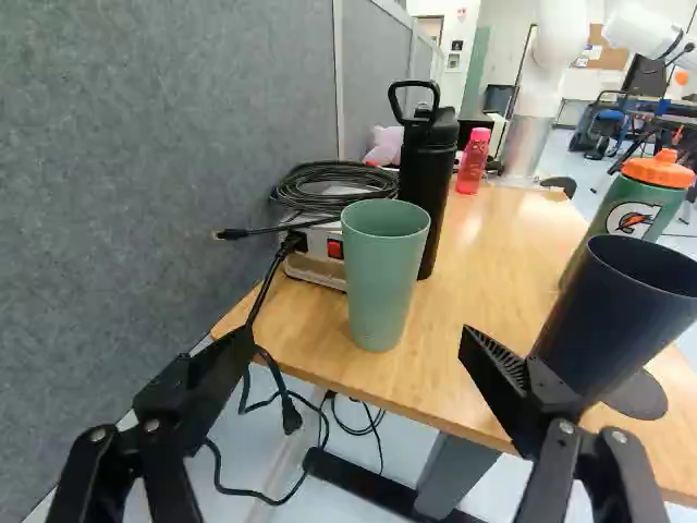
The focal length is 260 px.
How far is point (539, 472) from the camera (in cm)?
8.7
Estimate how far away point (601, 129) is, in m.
4.091
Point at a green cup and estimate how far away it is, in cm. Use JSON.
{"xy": [381, 283], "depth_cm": 25.5}
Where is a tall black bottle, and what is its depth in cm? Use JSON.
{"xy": [427, 196], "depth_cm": 35.9}
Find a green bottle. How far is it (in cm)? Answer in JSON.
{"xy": [626, 211], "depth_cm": 32.2}
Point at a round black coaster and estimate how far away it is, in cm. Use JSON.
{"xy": [639, 393], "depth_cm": 28.1}
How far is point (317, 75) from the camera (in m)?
0.544
